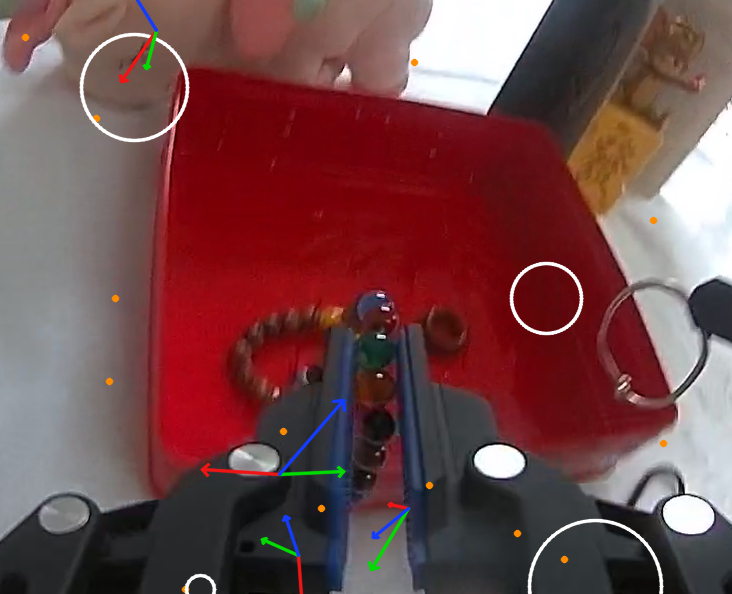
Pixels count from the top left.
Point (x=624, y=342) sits thirty-three centimetres from the camera.
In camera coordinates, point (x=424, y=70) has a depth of fifty-two centimetres.
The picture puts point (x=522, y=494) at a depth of eight centimetres.
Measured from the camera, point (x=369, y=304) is thirteen centimetres away.
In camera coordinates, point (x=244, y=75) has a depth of thirty-three centimetres.
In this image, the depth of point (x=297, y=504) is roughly eight centimetres.
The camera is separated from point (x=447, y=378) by thirty-four centimetres.
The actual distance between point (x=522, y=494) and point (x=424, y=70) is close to fifty centimetres.
